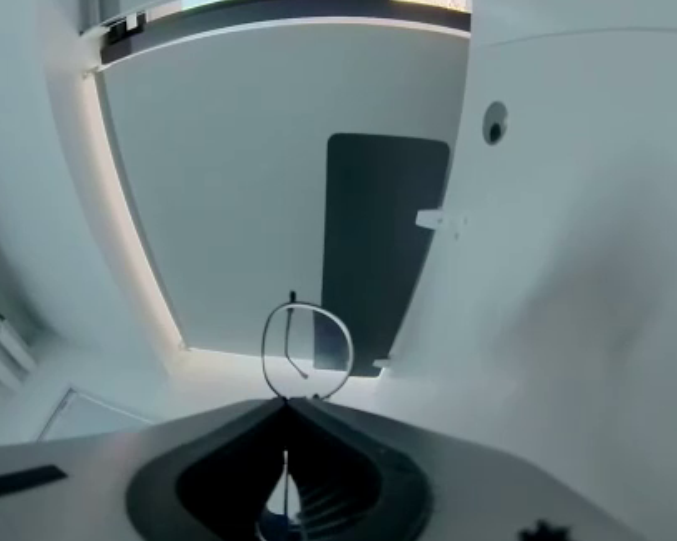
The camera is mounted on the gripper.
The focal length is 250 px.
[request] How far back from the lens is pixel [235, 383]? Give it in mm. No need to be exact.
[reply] 1091
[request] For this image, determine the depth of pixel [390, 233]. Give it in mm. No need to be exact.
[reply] 577
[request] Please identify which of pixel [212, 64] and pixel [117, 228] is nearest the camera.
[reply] pixel [212, 64]
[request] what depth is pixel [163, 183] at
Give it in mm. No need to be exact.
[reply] 666
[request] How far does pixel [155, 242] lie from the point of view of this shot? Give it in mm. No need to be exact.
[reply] 791
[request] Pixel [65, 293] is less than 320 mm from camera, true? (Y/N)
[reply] N.
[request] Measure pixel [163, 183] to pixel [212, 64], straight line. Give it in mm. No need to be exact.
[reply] 402
